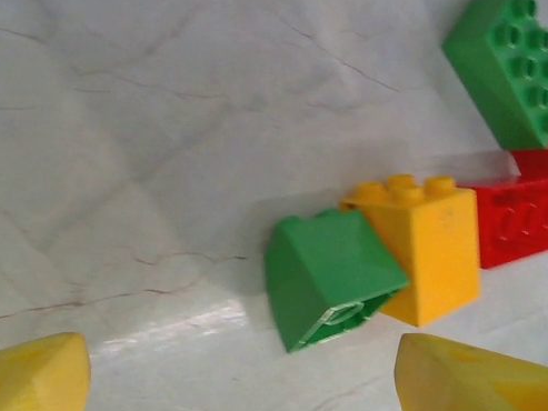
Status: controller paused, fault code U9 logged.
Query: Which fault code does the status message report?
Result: The reported fault code is U9.
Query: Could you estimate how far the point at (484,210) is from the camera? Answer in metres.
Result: The point at (484,210) sits about 0.170 metres away.
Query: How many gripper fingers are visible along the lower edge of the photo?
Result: Two gripper fingers are visible.
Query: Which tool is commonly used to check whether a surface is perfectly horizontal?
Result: A spirit level
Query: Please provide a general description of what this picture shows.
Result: The picture shows several colourful toy building bricks on a pale, marble-patterned surface, with parts of a gripper at the lower edge.
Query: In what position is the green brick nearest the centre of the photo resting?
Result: Tipped on its side
